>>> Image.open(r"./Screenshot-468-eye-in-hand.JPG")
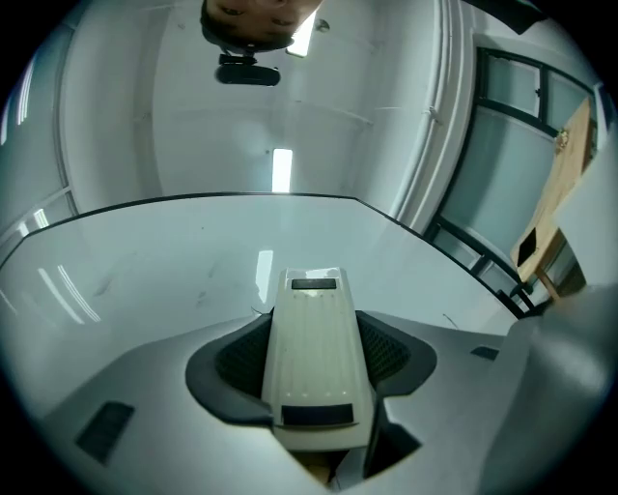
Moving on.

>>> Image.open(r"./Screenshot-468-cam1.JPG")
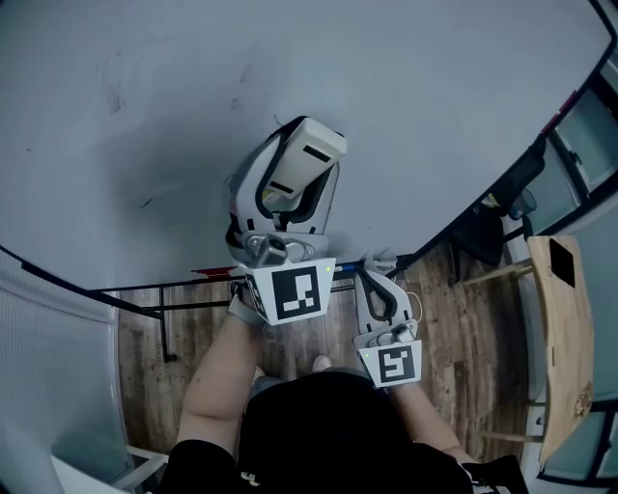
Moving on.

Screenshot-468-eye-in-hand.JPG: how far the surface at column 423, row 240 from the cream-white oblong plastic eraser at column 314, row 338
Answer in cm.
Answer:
approx 42.6 centimetres
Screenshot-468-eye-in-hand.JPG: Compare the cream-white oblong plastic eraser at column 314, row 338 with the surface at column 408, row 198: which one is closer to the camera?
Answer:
The cream-white oblong plastic eraser at column 314, row 338 is closest.
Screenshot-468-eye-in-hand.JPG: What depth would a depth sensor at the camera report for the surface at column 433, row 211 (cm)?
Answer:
Its depth is about 142.8 centimetres.
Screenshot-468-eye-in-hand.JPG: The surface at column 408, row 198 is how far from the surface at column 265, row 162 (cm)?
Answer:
179.5 centimetres
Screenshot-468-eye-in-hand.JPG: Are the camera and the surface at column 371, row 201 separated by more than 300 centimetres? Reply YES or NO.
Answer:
NO
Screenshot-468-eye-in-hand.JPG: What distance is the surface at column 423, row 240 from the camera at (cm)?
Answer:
The depth is 34.3 centimetres.
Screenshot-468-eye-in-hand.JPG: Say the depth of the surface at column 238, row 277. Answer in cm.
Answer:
I'd say 14.6 centimetres.
